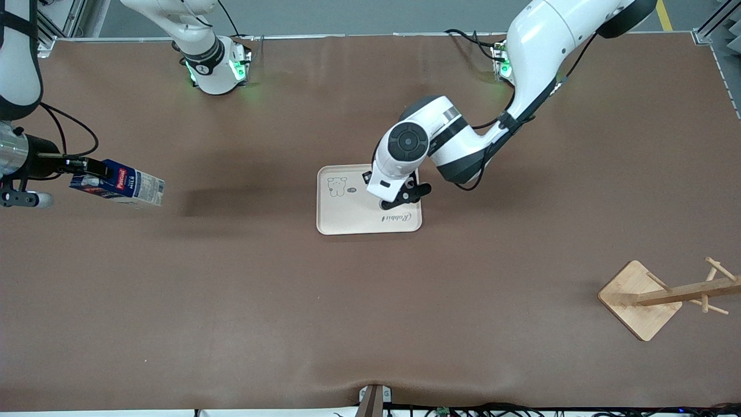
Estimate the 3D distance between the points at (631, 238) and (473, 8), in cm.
193.0
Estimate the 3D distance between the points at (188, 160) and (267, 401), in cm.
75.0
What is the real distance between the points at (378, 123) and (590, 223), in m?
0.70
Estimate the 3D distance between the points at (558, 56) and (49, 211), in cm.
139.3
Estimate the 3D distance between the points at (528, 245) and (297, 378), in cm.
72.1
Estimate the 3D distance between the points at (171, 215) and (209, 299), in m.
0.29
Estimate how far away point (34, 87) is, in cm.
54.8
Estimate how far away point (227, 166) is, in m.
1.19
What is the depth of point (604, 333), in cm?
99.8
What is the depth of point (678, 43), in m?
1.33
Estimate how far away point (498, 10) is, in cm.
244.4
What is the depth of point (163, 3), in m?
0.95
